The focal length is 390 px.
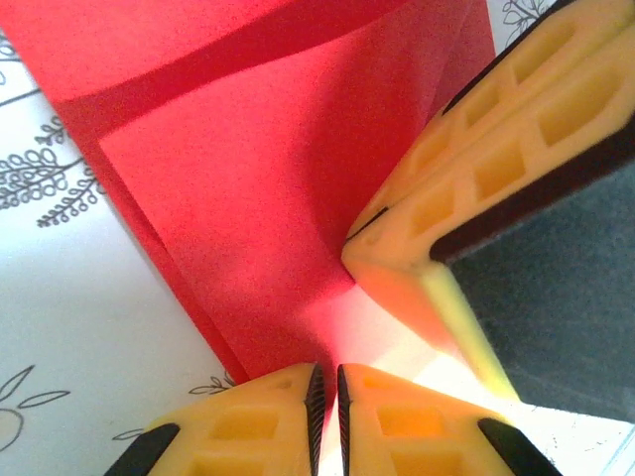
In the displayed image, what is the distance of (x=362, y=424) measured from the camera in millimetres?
62

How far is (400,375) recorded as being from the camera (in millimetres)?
109

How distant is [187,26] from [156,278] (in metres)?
0.044

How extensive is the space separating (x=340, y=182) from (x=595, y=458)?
0.214m

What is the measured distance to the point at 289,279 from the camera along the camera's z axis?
83 millimetres

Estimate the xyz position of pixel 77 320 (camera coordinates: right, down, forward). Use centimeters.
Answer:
(-4.2, 1.4, 6.6)

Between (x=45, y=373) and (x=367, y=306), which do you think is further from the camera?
(x=367, y=306)

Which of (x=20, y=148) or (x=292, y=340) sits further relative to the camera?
(x=292, y=340)

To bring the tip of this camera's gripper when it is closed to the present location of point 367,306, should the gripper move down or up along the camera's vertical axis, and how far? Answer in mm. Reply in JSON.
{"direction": "up", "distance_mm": 17}

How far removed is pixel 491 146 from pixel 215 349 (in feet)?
0.206

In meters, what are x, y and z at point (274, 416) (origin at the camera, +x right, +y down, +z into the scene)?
(-0.008, 0.032, 0.068)

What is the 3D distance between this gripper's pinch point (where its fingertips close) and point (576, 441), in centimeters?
15.8

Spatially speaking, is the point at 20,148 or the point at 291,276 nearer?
the point at 20,148

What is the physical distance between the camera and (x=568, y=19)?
6.1 centimetres

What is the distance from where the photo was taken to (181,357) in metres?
0.076

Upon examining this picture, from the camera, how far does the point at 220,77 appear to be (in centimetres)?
6.8

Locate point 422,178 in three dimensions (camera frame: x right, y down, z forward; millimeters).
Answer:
(19, -11, 73)

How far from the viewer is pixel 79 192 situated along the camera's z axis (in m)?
0.062

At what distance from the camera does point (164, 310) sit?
0.073m

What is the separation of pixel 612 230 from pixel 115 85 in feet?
0.228

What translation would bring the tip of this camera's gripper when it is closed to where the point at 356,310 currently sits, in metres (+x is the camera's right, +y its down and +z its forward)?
(0.007, -0.017, 0.001)

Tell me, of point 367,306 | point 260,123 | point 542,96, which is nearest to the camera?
point 542,96

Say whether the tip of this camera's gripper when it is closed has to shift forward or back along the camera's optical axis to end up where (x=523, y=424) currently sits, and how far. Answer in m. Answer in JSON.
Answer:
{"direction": "forward", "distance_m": 0.056}

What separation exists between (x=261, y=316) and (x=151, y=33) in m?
0.055

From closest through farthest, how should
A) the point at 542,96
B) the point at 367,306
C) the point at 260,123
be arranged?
the point at 542,96 → the point at 260,123 → the point at 367,306

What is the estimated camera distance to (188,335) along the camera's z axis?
0.249ft

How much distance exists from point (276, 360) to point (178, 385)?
0.068ft
